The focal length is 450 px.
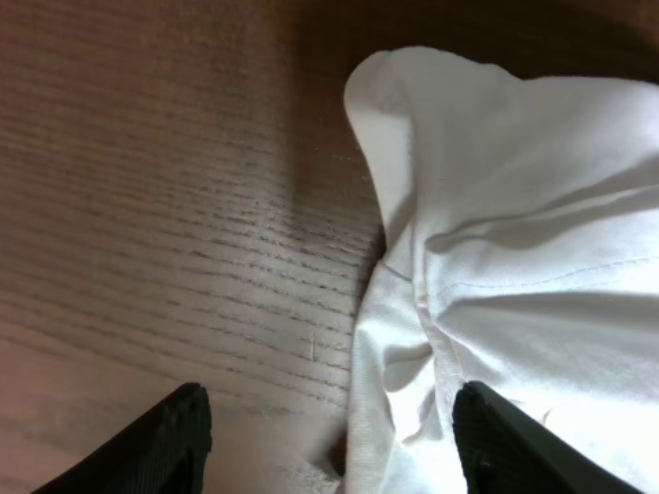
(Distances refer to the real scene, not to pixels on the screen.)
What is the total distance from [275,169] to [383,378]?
0.248 feet

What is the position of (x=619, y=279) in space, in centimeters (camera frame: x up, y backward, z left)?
(-1.0, -13.3, -8.8)

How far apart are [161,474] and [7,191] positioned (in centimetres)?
12.2

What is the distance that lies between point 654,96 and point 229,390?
16.1 cm

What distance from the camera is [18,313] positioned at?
0.531ft

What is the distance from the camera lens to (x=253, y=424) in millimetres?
171

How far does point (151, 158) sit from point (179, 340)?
6.5 centimetres

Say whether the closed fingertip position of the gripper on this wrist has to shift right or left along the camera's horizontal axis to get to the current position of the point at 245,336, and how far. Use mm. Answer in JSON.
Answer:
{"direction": "left", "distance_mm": 30}

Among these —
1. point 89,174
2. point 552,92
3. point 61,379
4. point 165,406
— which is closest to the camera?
point 165,406

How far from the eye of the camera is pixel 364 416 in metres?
0.16

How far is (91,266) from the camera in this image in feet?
0.50

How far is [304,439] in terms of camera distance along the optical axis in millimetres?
171

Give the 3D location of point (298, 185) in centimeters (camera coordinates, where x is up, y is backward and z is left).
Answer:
(1.9, -13.8, 1.0)

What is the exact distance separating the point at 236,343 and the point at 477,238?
3.52 inches

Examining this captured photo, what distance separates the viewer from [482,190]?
13.0 cm

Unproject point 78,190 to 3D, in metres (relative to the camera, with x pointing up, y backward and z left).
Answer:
(0.018, -0.144, 0.081)

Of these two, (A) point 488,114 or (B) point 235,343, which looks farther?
(B) point 235,343

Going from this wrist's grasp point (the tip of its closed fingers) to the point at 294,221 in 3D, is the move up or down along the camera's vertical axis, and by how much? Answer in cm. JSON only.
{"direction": "up", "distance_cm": 4.2}

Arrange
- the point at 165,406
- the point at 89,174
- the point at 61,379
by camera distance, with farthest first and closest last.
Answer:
the point at 61,379, the point at 89,174, the point at 165,406

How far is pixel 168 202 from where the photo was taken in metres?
0.14

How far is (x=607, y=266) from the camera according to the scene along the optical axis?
0.13m

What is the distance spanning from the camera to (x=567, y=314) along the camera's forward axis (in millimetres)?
138

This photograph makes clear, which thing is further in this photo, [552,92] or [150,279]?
[150,279]

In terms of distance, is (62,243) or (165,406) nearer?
(165,406)

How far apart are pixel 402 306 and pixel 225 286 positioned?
0.06m

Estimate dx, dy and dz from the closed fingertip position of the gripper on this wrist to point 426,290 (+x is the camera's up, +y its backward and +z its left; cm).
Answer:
(2.1, -4.2, -3.0)

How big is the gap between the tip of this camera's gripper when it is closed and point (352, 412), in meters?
0.07
